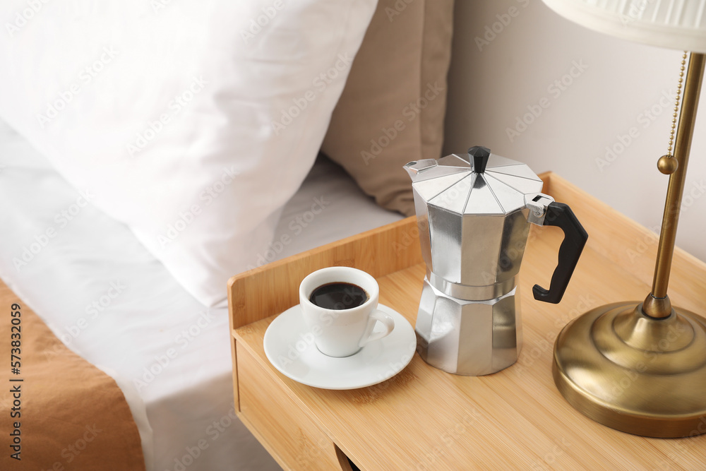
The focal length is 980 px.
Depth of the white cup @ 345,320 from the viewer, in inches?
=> 31.6 in.
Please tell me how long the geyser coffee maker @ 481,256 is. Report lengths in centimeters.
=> It comes to about 18.3 cm.
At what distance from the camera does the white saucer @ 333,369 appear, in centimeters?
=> 82.8 cm.
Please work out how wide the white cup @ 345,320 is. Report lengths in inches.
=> I'd estimate 2.7 in.
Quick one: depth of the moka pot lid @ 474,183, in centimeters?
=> Somewhere near 78.0 cm.
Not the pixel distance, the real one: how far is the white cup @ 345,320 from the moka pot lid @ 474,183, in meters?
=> Estimated: 0.153 m.
